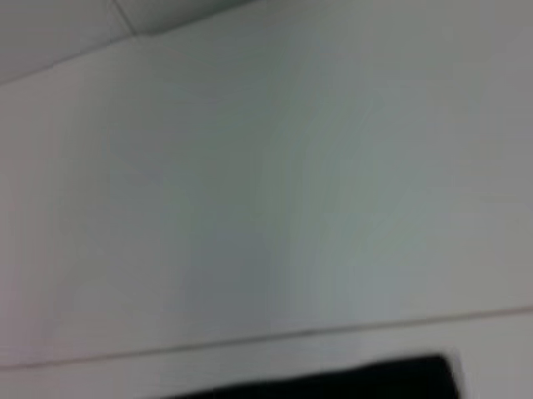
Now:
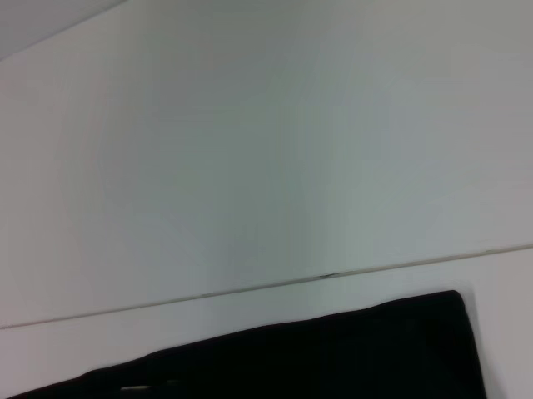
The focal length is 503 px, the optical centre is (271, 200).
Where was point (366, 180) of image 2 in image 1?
[351, 233]
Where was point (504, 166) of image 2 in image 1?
[490, 227]
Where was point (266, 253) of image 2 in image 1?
[245, 304]
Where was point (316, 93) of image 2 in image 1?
[302, 142]
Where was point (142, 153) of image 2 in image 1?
[121, 192]
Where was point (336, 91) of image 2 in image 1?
[323, 141]
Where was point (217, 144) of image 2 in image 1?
[199, 187]
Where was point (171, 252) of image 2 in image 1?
[145, 298]
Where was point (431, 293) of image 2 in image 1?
[417, 356]
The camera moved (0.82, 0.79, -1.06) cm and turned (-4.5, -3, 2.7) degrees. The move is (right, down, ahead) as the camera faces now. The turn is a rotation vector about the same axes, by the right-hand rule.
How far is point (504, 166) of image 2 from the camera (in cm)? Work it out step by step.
In image 1: (490, 227)
Lens distortion: small
With the camera's turn undone = (490, 227) rotated by (4.5, 3, -2.7) degrees = (522, 176)
Shift in x = 522 - 504 = 18 px
Pixels from centre = 522 - 271 = 251 px
Depth = (focal length * move right - pixels from centre * move ahead) / shift = (503 * 0.82 - 251 * (-1.06)) / 18 = (412.46 - (-266.06)) / 18 = 678.52 / 18 = 37.7 cm
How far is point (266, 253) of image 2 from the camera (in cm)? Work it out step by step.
In image 1: (245, 304)
Lens distortion: small
With the camera's turn undone = (245, 304) rotated by (4.5, 3, -2.7) degrees = (275, 264)
Shift in y = 264 - 253 = 11 px
Pixels from centre = 264 - 200 = 64 px
Depth = (focal length * move down - pixels from centre * move ahead) / shift = (503 * 0.79 - 64 * (-1.06)) / 11 = (397.37 - (-67.84)) / 11 = 465.21 / 11 = 42.3 cm
